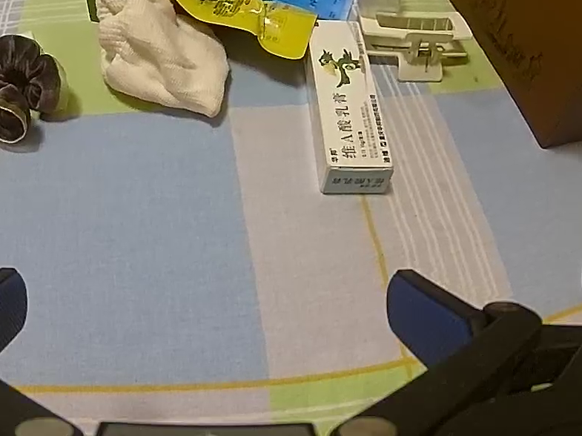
Which way should I push the white clip to get it closer to the yellow pouch: left or right, from the camera's view?
=> Left
Suppose the white clip is dragged straight away from the yellow pouch. Which way does it move in the camera's view, left or right?
=> Right
If fog creeps into the image from the top edge, which of the dark scrunchie or the yellow pouch is swallowed first?
=> The yellow pouch
